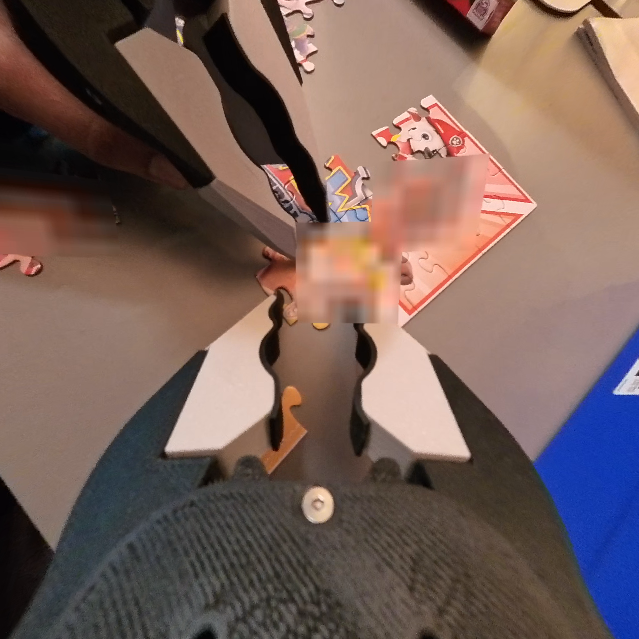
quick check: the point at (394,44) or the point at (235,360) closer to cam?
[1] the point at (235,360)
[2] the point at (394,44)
[1]
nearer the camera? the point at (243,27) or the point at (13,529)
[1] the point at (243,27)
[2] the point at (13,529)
[1]
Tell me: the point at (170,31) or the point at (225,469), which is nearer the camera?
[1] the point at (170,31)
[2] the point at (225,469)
[2]
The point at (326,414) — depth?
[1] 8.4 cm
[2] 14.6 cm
[2]
